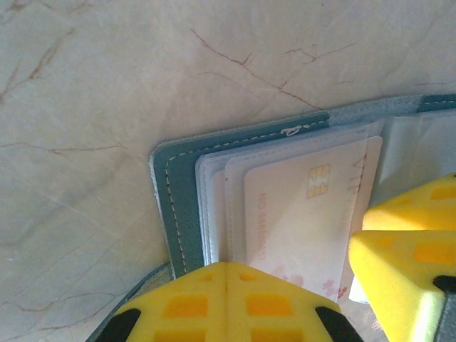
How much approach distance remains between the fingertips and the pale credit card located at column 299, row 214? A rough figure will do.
1 centimetre.
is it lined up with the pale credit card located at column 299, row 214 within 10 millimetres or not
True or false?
False.
